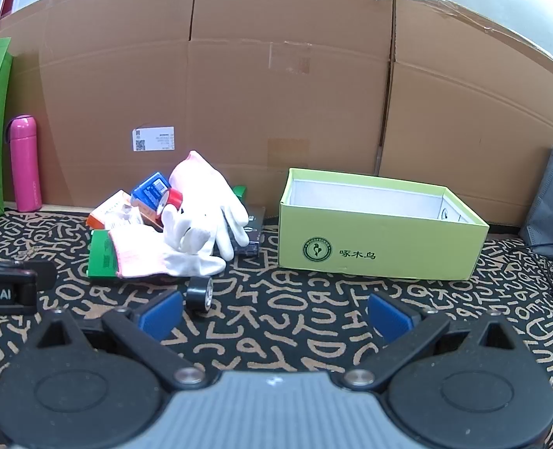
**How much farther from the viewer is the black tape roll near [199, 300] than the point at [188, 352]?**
3.7 cm more distance.

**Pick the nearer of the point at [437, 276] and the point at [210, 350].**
It's the point at [210, 350].

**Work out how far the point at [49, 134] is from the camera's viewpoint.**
Its depth is about 43.7 cm.

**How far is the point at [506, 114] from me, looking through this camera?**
It's 43.0 cm away.

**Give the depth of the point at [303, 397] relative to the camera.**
It's roughly 5.0 cm from the lens.

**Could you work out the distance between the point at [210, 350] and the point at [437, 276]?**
Looks like 30.6 cm.

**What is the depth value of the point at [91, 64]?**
Somewhere near 39.2 cm.

